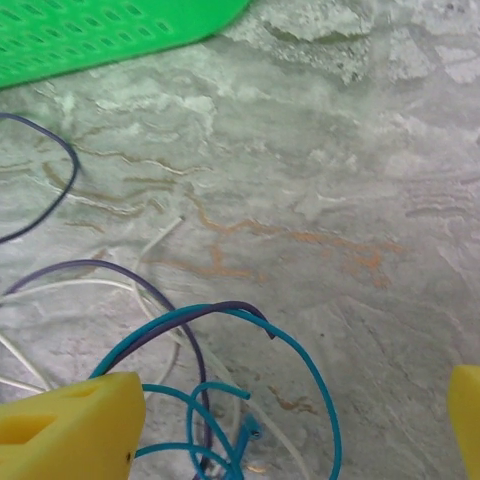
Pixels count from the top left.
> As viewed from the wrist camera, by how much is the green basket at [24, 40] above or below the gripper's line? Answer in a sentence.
Nudge it 0.077 m up.
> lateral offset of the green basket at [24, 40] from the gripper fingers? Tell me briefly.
0.089 m left, approximately.
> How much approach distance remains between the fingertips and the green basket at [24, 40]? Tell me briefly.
Approx. 0.075 m.
